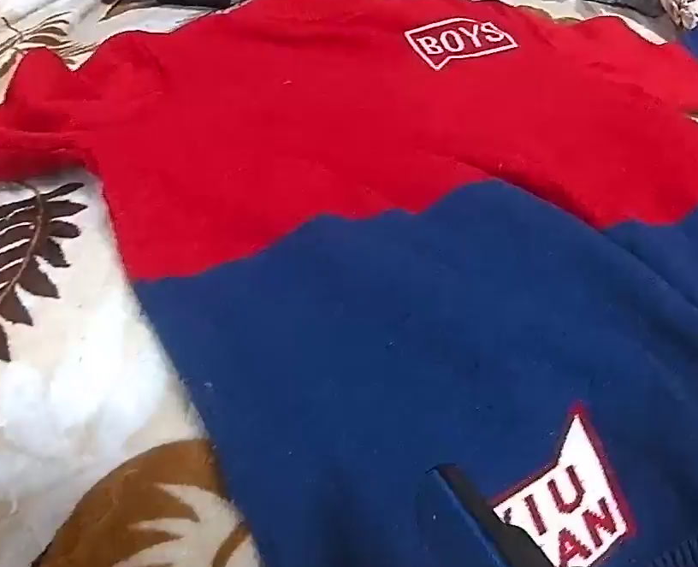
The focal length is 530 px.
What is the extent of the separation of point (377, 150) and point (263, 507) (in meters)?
0.172

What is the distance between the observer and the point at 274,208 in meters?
0.221

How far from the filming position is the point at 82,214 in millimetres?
241

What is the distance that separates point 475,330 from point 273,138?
0.136m

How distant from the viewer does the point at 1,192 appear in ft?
0.809

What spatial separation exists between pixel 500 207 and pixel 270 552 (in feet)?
0.562

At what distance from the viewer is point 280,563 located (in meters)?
0.144

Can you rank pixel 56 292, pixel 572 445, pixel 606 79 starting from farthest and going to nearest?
pixel 606 79
pixel 56 292
pixel 572 445

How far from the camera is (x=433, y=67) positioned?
35.5 centimetres

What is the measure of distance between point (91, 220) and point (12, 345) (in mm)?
80

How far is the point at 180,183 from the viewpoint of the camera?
0.227 metres

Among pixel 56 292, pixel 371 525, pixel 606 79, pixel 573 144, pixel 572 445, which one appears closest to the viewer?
pixel 371 525

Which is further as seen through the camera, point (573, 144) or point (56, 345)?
point (573, 144)

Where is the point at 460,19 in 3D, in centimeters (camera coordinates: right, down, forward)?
(10.2, -20.7, 38.0)

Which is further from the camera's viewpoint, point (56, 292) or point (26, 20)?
point (26, 20)

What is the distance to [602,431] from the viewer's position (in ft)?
0.585

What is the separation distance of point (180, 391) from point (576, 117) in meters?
0.294

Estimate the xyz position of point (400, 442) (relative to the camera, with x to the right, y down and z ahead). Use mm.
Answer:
(19, 52, 170)

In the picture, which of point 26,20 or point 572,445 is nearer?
point 572,445

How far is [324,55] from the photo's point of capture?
1.141ft

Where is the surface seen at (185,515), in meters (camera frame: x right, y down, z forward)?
(-0.050, 0.076, 0.153)

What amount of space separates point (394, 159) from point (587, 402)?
0.455 feet

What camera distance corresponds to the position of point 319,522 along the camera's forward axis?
15.2 cm
